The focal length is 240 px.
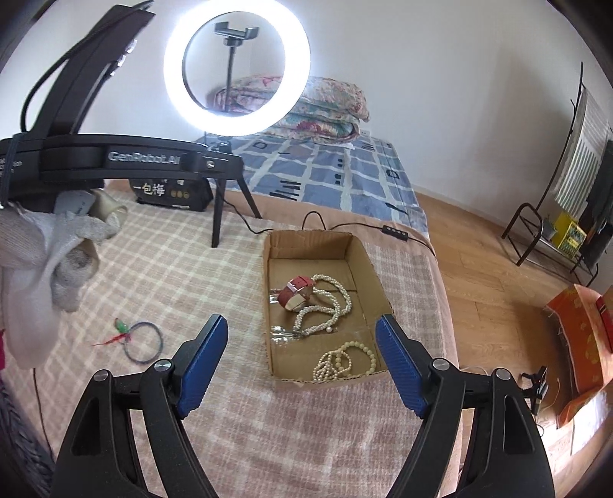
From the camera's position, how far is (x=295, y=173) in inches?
30.25

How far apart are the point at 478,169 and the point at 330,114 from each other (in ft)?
4.027

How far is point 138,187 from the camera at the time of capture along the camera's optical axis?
19.29 inches

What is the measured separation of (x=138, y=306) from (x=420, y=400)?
41.1 centimetres

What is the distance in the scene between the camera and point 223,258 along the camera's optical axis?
0.425 m

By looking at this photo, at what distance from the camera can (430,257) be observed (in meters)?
0.512

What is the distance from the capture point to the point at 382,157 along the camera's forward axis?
1.075 meters

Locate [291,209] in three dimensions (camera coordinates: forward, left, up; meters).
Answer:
(0.566, 0.024, 0.110)

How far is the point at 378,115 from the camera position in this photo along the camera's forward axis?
1279 millimetres

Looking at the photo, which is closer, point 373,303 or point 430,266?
point 373,303

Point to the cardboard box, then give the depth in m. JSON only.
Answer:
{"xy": [359, 245], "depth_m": 0.411}

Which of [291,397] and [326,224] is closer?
[291,397]

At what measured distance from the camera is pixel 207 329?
97 millimetres

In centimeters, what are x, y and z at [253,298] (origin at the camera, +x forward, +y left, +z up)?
(37.4, 7.9, -7.0)

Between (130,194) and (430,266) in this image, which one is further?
(130,194)

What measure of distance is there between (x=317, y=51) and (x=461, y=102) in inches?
38.63

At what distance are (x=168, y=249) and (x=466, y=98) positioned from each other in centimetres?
177.1

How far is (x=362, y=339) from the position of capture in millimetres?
332
